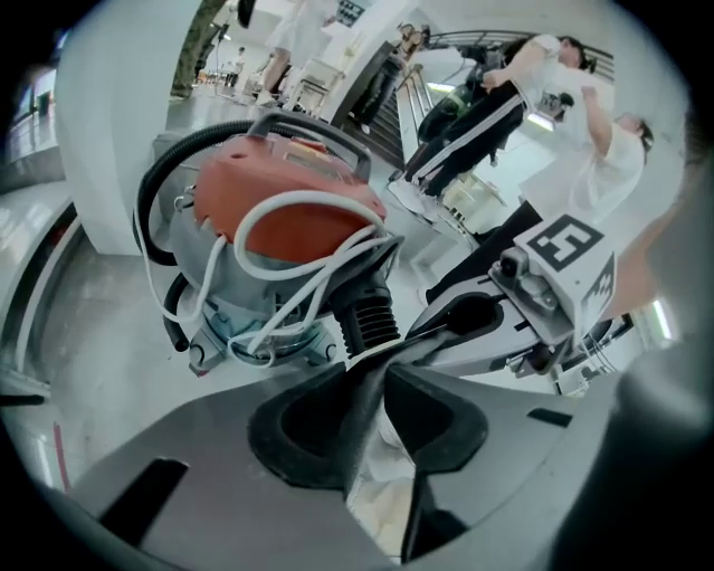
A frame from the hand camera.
depth at the point at [317, 217] ... 4.7 inches
nearest pick (the point at [449, 383], the point at [413, 224]) ... the point at [449, 383]
distance from camera to the point at [353, 302] ... 5.8 inches
the point at [451, 189] depth value ... 97.9 inches
additional distance the point at [375, 149] beyond the point at [457, 384] ... 80.0 inches
